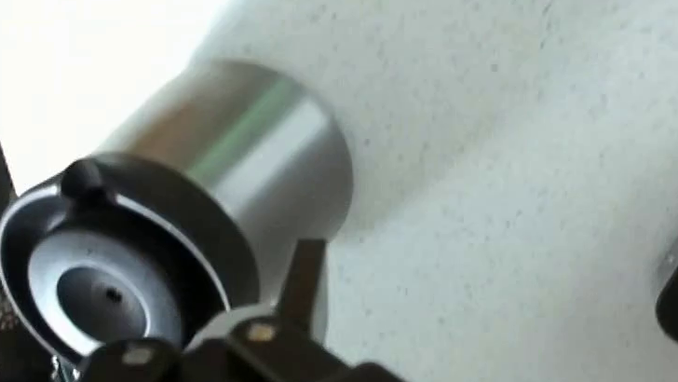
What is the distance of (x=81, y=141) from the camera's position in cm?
53.9

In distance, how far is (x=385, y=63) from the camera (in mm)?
431

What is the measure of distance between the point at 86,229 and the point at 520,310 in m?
0.30

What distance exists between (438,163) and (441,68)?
2.55 inches

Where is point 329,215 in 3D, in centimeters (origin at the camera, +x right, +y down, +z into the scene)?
(-0.6, 1.6, 44.3)

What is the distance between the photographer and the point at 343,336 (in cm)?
54.7

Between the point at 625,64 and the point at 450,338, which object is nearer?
the point at 625,64

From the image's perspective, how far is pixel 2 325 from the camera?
0.96 meters

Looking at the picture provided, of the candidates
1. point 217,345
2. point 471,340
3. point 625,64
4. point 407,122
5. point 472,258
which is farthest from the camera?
point 471,340

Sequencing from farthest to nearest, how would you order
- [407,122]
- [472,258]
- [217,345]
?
[472,258]
[407,122]
[217,345]

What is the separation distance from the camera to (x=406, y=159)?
45.6cm

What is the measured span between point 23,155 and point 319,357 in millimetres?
523

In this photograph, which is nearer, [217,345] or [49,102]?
[217,345]

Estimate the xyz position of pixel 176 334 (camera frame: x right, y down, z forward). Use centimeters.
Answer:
(-7.8, 7.0, 33.6)

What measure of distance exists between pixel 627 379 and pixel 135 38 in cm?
42.3

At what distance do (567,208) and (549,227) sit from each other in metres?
0.02

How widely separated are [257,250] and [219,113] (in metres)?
0.09

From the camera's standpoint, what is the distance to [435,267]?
0.49 metres

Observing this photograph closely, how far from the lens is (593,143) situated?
410 mm

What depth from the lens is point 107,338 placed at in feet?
1.16

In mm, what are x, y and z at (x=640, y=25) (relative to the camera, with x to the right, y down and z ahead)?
(168, -92, 372)

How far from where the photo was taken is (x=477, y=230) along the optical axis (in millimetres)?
464

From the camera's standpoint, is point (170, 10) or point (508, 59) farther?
point (170, 10)
